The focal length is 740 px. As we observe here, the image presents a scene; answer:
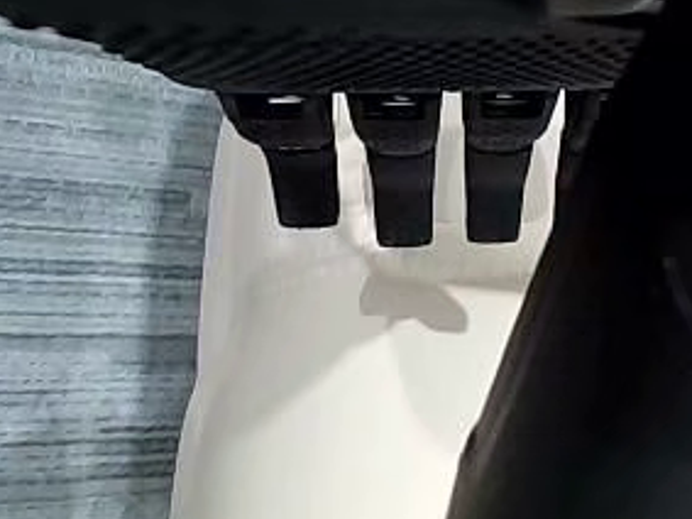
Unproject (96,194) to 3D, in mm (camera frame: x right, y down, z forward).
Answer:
(-210, -59, 681)

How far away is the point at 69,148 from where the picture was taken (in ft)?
2.237

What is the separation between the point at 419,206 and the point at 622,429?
9.6 centimetres

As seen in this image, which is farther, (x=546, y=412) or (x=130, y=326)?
(x=130, y=326)

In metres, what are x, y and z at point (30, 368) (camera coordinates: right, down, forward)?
(-0.241, 0.081, 0.648)

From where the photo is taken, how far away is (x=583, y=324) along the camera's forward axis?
0.232 ft

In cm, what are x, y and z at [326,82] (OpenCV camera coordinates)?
(-0.3, -2.3, 9.6)

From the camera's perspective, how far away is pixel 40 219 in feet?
2.189

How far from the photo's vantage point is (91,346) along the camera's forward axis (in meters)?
0.660

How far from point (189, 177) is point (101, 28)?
643 mm

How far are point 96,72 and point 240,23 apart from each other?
68.2 centimetres

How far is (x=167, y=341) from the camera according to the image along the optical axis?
67.5 cm

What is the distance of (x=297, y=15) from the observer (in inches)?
2.50

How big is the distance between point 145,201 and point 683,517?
658 millimetres

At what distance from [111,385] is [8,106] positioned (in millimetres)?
251

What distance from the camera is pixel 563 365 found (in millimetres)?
74

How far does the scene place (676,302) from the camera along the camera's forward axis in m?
0.061

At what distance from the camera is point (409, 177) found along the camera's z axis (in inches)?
6.02

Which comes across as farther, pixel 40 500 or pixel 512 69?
pixel 40 500

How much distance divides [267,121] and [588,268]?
76 millimetres

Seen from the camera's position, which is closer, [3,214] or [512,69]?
[512,69]
